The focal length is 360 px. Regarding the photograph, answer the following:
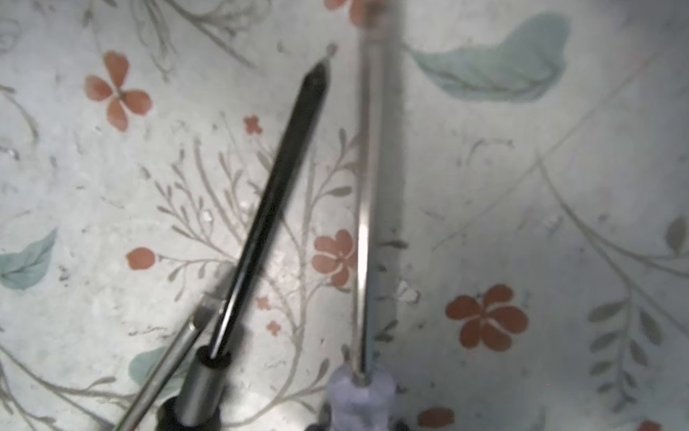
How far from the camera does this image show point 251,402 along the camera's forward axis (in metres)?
0.096

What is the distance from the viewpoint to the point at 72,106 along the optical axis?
8.4 centimetres

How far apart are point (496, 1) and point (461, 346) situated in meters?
0.066

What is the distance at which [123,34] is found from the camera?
0.078 meters

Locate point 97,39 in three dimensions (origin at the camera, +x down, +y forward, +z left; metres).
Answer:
(-0.034, 0.079, 0.051)

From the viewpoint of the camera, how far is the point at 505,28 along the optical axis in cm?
6.5

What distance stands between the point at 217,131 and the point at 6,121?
0.170 ft

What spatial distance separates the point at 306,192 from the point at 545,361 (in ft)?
0.216

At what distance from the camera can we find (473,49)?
0.219 ft

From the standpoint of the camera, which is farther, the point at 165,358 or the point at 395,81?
the point at 165,358

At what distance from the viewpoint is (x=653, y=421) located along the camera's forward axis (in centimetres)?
7.7

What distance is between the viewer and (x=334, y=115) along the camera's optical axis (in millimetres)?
74

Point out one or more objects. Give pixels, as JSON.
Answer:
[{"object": "clear-handled screwdriver", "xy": [367, 218]}]

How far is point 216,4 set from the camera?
0.240 ft

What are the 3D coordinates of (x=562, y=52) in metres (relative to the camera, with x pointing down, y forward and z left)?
(-0.027, 0.064, -0.039)

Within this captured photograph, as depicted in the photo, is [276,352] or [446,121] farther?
[276,352]
